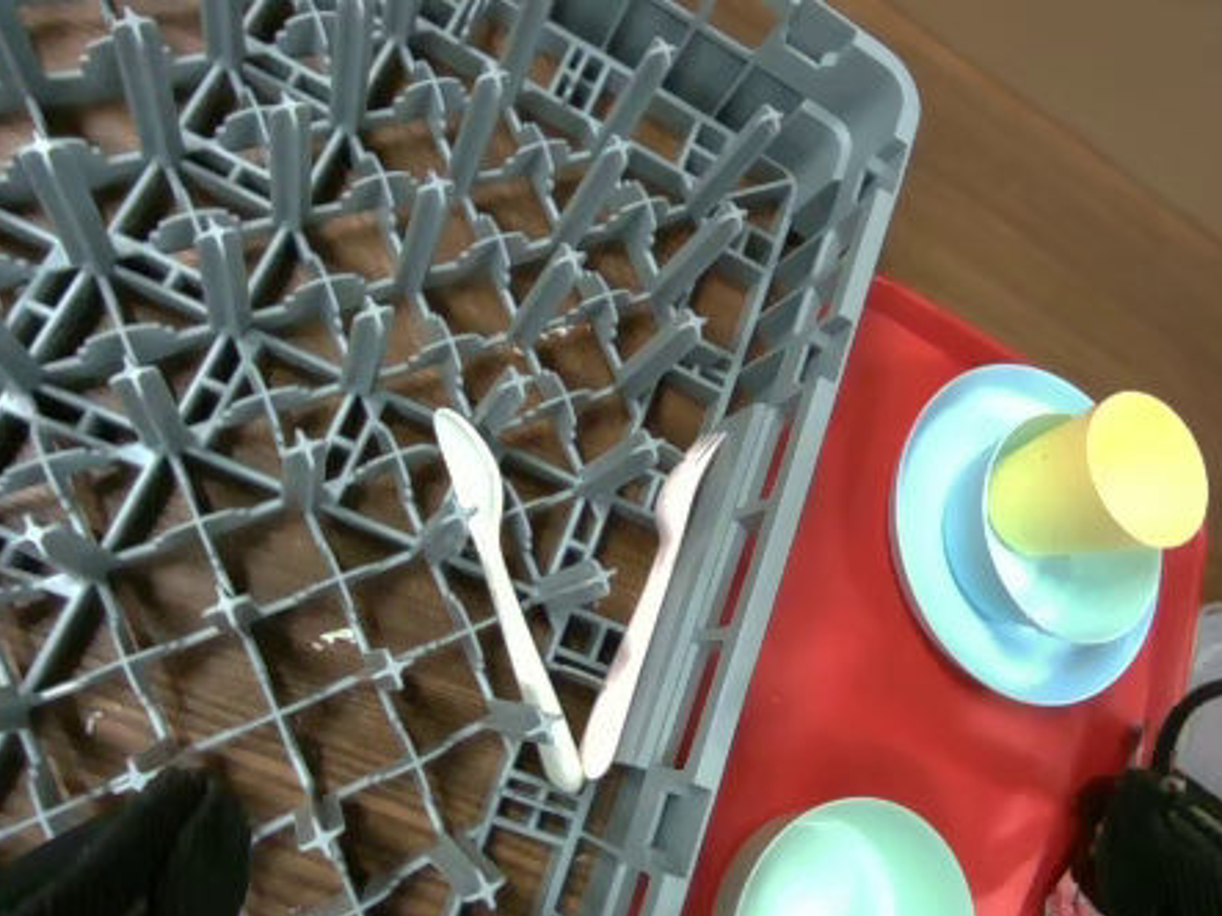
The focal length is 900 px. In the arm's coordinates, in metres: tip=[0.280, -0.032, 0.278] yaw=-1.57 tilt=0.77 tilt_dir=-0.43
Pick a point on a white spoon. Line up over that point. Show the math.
White spoon: at (503, 597)
Where the gripper would land: (396, 731)
Offset right in the picture ≈ 0.034 m
Offset up in the picture ≈ 0.052 m
Picture right, in the arm's axes = (cos(yaw), sin(yaw)) = (cos(-1.57), sin(-1.57)) = (0.001, -1.000)
Picture up, in the arm's axes = (-sin(yaw), cos(yaw)) = (1.000, 0.001)
Move = offset right × picture right + offset up × picture up = 0.034 × (0.001, -1.000) + 0.052 × (1.000, 0.001) = (0.052, -0.034) m
Goal = tip + move = (0.280, -0.032) + (0.052, -0.034) = (0.332, -0.066) m
Length of the move = √(0.052² + (-0.034)²) = 0.062 m
Lined up before the move (within 0.02 m)? 0.062 ≥ 0.02, so no
